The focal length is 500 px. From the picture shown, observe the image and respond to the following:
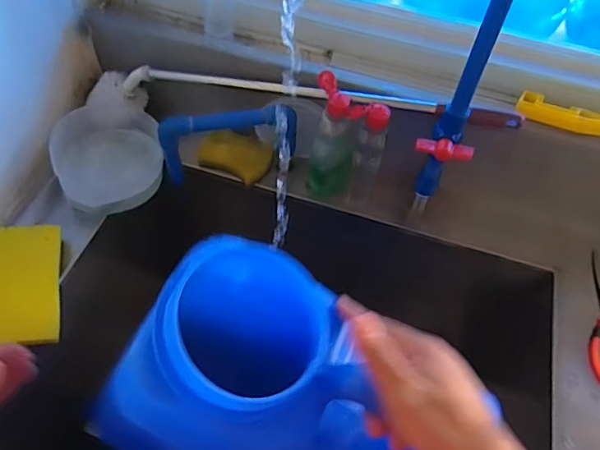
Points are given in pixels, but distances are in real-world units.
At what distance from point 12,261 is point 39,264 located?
0.028 metres

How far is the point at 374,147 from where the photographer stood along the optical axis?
2.083 feet

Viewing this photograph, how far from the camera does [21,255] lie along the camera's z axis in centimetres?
58.4

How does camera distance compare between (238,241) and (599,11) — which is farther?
(599,11)

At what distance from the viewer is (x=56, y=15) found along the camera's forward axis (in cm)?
64.2

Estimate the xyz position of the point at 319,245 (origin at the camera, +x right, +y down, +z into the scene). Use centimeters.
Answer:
(3.5, 3.8, 90.4)

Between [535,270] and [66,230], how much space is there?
0.635 m

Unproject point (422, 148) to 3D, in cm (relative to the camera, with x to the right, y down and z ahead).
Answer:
(14.6, -9.2, 59.6)

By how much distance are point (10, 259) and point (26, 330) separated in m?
0.087

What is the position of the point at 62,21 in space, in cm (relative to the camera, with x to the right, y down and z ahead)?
(-31.5, -26.9, 65.8)

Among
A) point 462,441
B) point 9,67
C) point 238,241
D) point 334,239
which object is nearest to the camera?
point 462,441

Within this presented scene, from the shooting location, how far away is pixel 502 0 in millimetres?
472

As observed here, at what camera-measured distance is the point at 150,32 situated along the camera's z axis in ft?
2.228

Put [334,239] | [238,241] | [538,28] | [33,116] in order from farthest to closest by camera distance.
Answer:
[334,239] > [538,28] > [33,116] > [238,241]

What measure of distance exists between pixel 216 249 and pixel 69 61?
19.68 inches

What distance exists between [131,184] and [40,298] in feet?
0.621

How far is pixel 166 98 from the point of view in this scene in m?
0.757

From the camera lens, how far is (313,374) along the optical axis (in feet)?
1.226

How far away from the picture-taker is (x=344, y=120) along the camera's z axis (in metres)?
0.634

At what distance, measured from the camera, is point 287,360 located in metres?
0.398

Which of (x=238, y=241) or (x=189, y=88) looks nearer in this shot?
(x=238, y=241)

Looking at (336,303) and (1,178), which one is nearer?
(336,303)

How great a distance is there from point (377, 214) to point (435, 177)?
0.108 m
